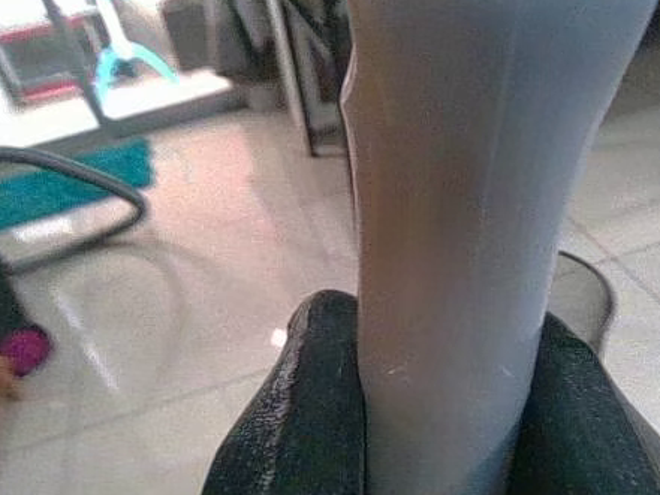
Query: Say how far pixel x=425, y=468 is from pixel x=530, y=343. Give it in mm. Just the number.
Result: 19
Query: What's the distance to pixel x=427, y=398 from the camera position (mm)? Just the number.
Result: 63
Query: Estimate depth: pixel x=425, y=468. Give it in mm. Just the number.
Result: 68
